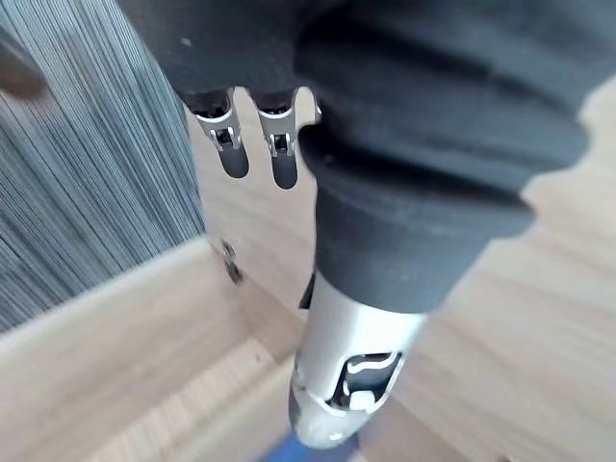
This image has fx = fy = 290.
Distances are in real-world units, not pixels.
Say how far pixel <383, 432> is from pixel <505, 300>. Tell me briefly.
Answer: Somewhere around 30.8 centimetres.
So how far away from us is pixel <483, 290> in this picture? Tell me briefly.
Answer: Roughly 22.3 centimetres.
Please tell me the depth of pixel <505, 300> as seen from the camera. Tell me briefly.
Answer: Around 21.3 centimetres.
